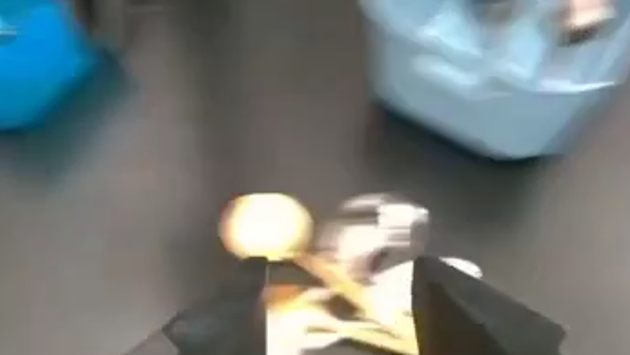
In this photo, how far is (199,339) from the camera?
0.232 feet

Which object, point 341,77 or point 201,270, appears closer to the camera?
point 201,270

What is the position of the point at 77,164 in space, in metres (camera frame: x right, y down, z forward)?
(-0.152, -0.008, 0.367)

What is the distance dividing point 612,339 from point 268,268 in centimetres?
18.0

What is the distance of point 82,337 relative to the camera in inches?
11.75

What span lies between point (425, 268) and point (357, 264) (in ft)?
0.701

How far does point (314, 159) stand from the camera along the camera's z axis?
372mm

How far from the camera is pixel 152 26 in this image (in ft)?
1.472

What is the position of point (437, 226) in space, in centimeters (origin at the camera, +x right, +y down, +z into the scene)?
(7.0, 2.8, 34.3)

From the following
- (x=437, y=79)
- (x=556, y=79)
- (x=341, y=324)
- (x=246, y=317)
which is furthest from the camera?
(x=556, y=79)

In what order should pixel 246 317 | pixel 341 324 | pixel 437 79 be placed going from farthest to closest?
pixel 437 79 → pixel 341 324 → pixel 246 317

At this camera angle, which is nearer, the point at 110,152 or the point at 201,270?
the point at 201,270

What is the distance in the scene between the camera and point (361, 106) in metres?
0.399

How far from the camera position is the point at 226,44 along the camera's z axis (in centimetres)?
43.5

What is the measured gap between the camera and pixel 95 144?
0.378 metres

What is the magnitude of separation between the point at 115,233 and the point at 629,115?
13.22 inches

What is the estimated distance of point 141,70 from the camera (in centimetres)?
41.9

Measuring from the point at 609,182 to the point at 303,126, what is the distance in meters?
0.190

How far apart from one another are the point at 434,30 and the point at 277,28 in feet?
0.381

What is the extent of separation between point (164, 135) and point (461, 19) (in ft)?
0.775

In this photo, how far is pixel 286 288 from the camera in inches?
12.20

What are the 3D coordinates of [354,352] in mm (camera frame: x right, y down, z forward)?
(19, 88, 297)

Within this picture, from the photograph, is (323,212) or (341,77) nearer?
(323,212)
